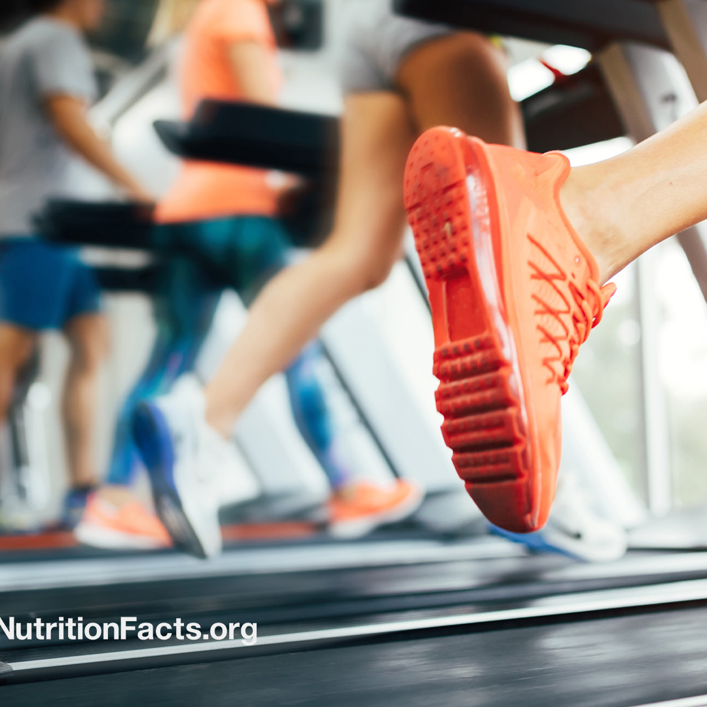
Say the depth of the blue sneaker near [185, 465]. In cm, please. Round it. Use a full sentence.
In camera coordinates, the blue sneaker near [185, 465] has a depth of 128 cm.
How far does the orange sneaker near [499, 312] lie from the point of view of this shot? In cm, please. Round it. Use a full sentence.
The depth of the orange sneaker near [499, 312] is 84 cm.
How far off is the point at [177, 448] from whoever took this picture? In cm, please. Round it. Use a full sentence.
The depth of the point at [177, 448] is 127 cm.
